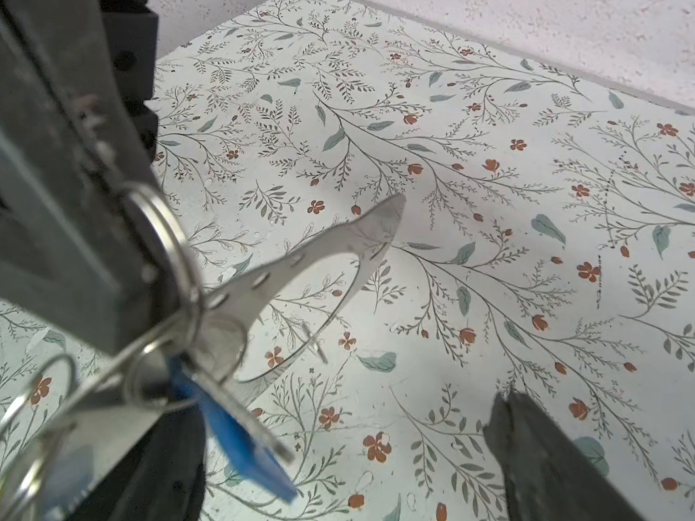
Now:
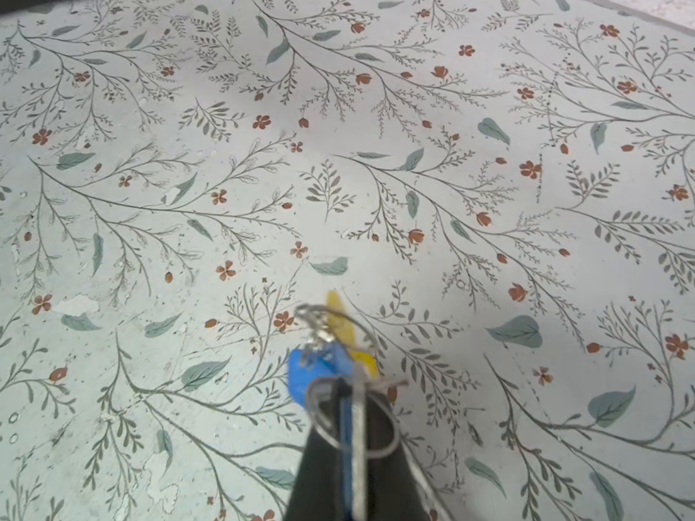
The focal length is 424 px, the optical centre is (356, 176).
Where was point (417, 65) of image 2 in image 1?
[468, 158]
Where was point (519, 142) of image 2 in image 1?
[575, 242]
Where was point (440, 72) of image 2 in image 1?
[491, 165]
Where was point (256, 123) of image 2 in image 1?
[311, 207]
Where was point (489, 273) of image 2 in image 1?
[547, 384]
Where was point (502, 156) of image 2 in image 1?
[558, 255]
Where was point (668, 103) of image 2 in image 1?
out of view
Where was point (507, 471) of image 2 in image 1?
out of view
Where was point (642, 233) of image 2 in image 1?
out of view
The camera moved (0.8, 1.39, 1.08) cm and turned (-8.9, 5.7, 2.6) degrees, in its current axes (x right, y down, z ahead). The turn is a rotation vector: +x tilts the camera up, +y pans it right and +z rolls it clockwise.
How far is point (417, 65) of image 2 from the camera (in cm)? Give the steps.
In image 1: (468, 158)
Lens distortion: small, but non-square pixels can throw off triangulation
Depth ≈ 41.7 cm
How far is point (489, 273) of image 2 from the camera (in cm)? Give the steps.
In image 1: (547, 384)
Lens distortion: small, but non-square pixels can throw off triangulation
Depth ≈ 29.7 cm
